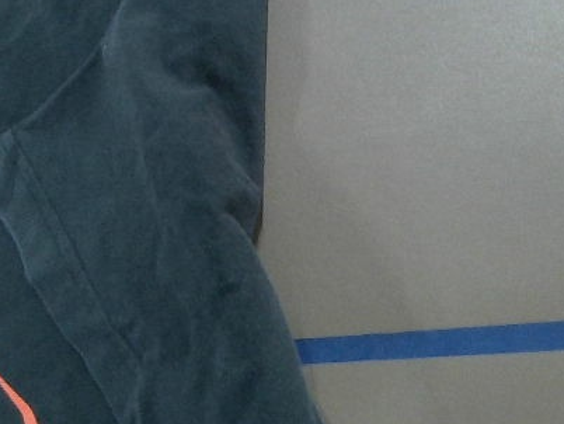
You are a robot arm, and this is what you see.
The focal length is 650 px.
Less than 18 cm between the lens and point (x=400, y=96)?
Nope.
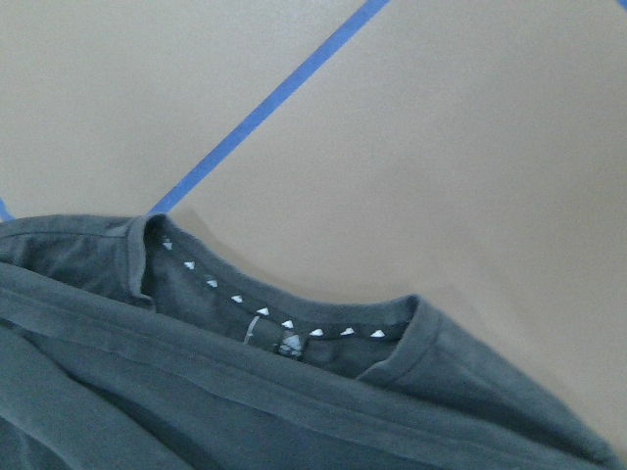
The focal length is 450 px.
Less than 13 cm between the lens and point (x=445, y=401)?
Nope.
